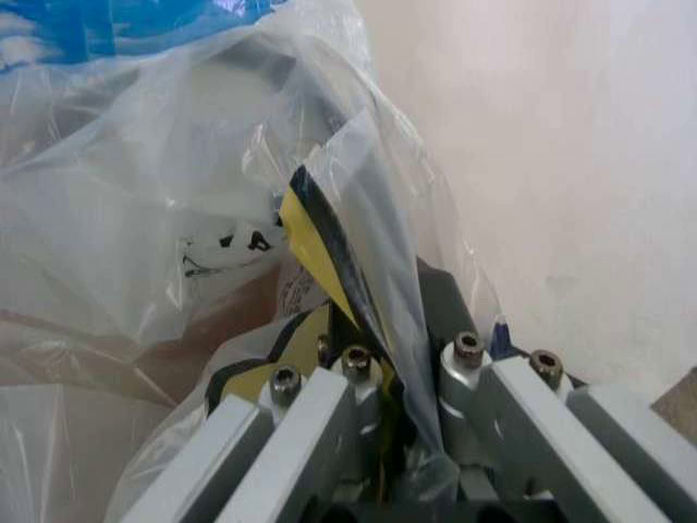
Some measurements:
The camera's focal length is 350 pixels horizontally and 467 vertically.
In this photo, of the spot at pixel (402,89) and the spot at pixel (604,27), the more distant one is the spot at pixel (402,89).
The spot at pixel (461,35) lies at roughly 34.3 centimeters from the camera.
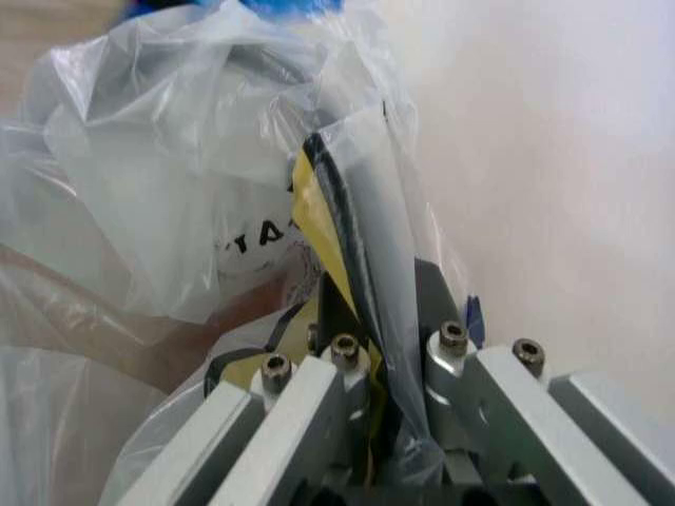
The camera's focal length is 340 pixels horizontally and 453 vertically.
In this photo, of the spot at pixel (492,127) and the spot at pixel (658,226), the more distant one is the spot at pixel (492,127).
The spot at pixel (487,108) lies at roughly 39.4 centimeters from the camera.
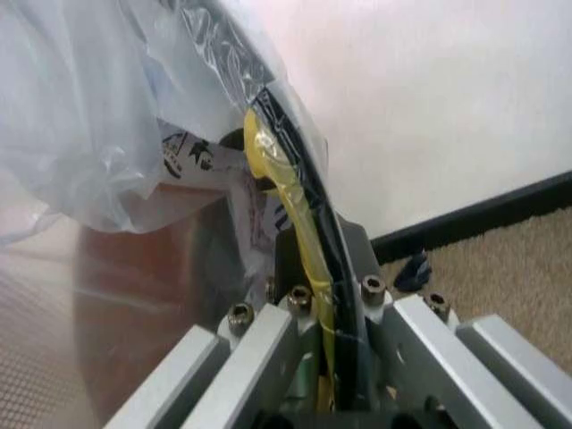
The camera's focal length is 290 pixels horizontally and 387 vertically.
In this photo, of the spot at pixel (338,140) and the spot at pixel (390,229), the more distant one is the spot at pixel (390,229).
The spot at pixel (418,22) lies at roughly 31.4 centimeters from the camera.
